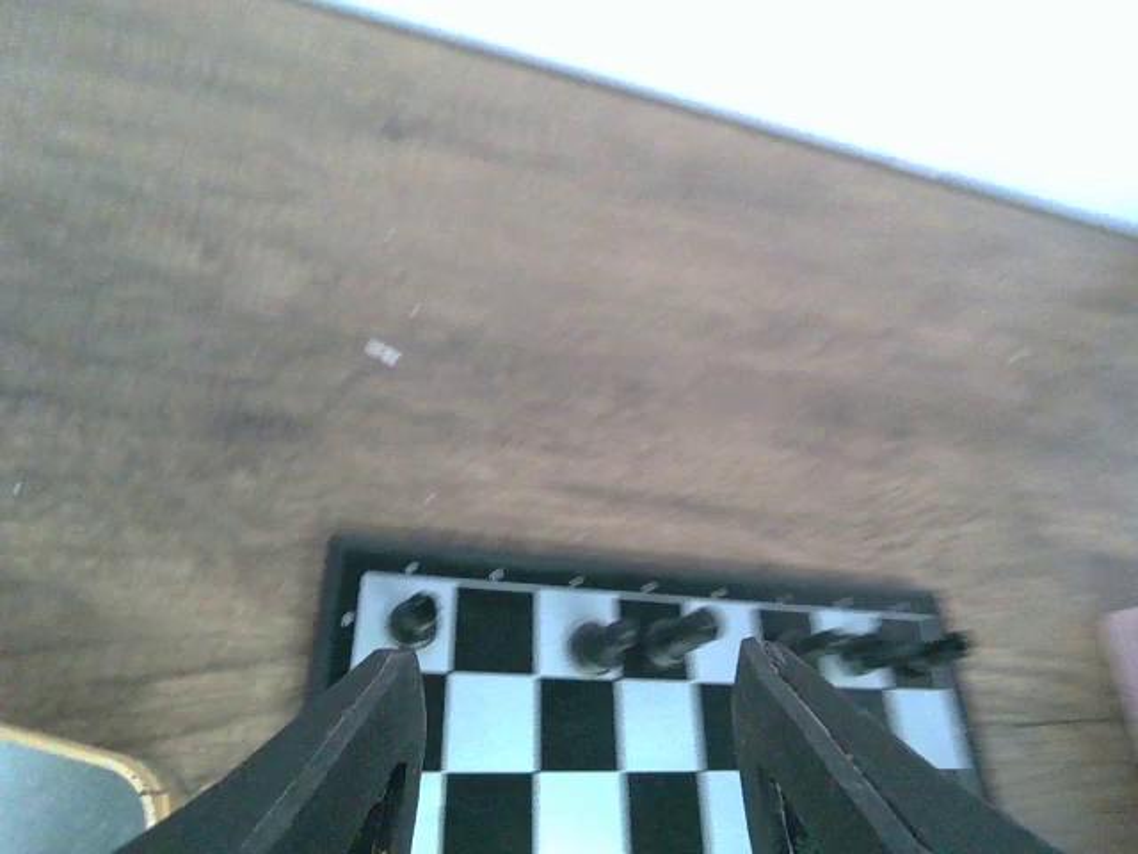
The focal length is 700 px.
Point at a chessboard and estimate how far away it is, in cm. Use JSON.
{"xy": [555, 751], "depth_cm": 24.1}
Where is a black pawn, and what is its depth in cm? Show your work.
Location: (413, 623)
Opposite edges: (388, 620), (436, 620)
Size in pixels = 436 − 388 = 48 px
Real size ≈ 1.6 cm
Distance from the camera = focal length × real size / size in pixels = 700 × 1.6 / 48 = 23.3 cm
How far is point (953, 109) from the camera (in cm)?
54.4
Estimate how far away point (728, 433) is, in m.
0.358
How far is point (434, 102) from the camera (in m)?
0.401
